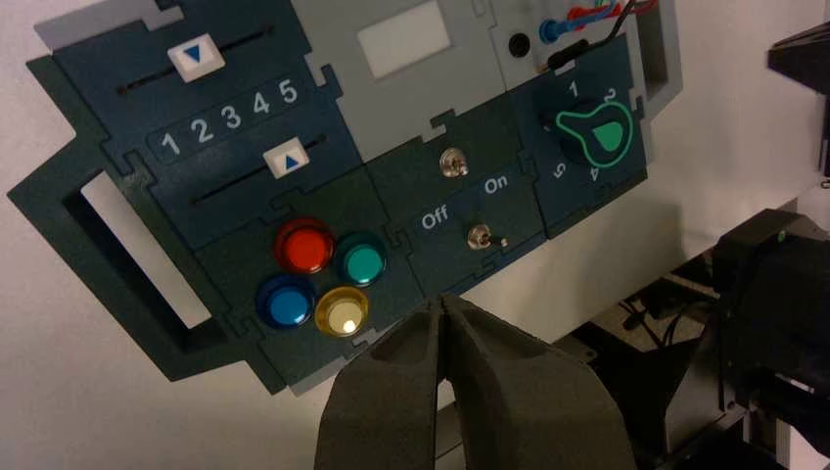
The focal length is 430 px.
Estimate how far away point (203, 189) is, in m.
0.208
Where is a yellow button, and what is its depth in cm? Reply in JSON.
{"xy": [344, 311], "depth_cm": 24.9}
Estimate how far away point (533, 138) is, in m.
0.275
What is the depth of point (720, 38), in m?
0.432
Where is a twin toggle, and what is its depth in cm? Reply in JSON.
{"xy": [451, 163], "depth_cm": 25.2}
